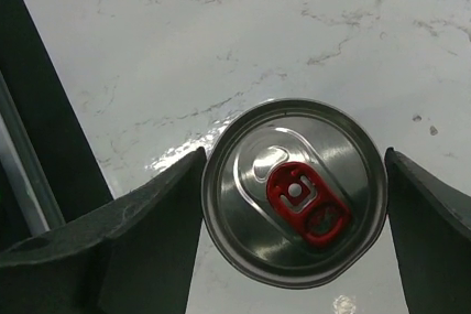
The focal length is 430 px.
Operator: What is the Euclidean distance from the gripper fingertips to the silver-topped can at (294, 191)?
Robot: 3 centimetres.
